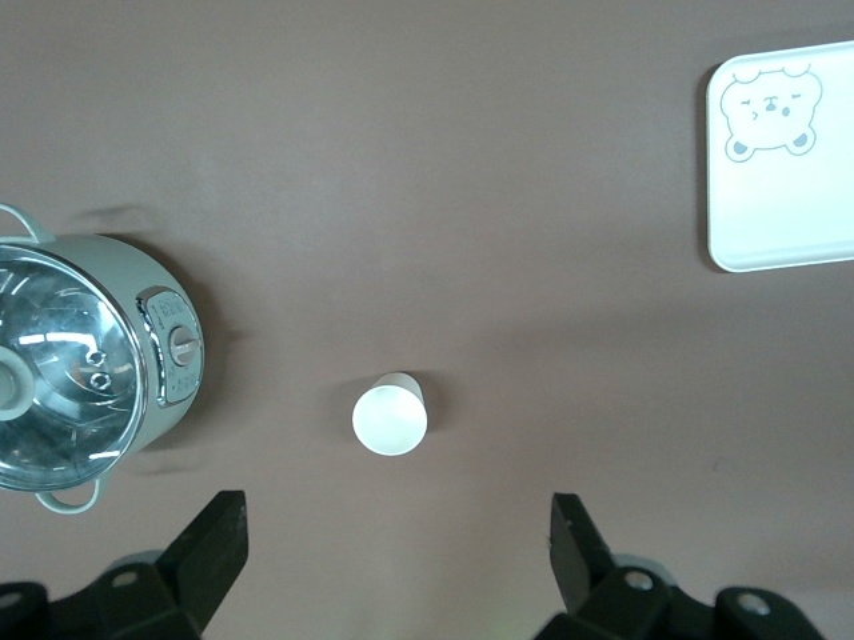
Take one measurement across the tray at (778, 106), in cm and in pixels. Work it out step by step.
Physical span ~ 22.2 cm
Edge pixels: (780, 51), (780, 267)
Apparent span = 267 - 51 = 216 px
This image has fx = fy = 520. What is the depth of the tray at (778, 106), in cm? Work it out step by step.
Distance = focal length * physical span / apparent span = 520 * 22.2 / 216 = 53.4 cm
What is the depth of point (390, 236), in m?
0.578
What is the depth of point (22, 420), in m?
0.520
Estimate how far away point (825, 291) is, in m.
0.575
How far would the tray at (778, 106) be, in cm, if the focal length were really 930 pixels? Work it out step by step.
Distance = focal length * physical span / apparent span = 930 * 22.2 / 216 = 95.6 cm
